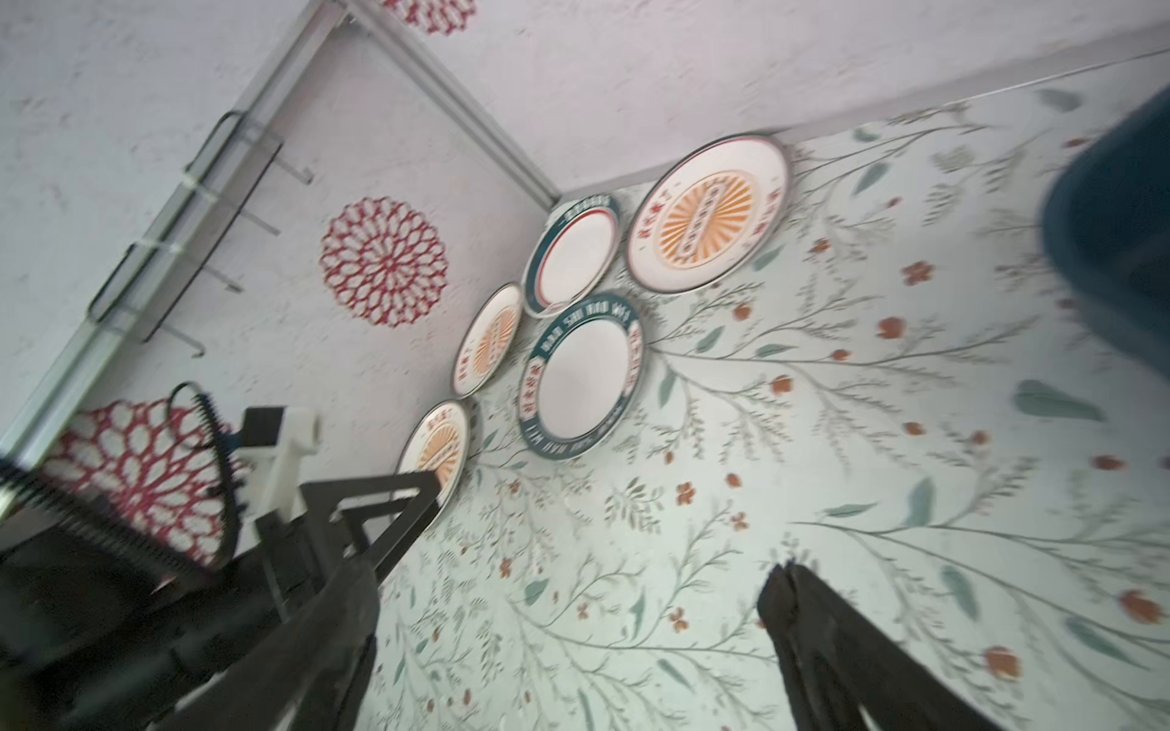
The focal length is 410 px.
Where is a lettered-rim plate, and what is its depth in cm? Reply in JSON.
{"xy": [603, 306], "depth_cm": 46.5}
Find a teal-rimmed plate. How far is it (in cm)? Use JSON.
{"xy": [582, 369], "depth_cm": 45.9}
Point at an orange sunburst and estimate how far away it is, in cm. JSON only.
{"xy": [704, 224], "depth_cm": 41.9}
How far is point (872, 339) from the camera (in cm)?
27.2
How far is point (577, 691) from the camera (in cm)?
30.6
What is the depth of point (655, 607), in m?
0.294
